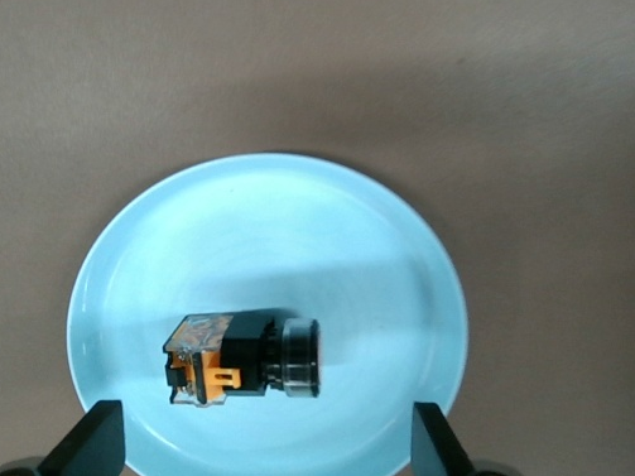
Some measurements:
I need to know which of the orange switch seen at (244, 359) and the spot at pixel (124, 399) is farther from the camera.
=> spot at pixel (124, 399)
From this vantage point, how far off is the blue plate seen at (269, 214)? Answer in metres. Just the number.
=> 0.225
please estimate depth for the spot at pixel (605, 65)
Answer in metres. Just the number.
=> 0.226
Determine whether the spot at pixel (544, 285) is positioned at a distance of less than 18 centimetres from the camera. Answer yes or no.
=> no
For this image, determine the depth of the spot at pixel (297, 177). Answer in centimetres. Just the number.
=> 21.6
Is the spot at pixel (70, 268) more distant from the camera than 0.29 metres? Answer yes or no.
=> no
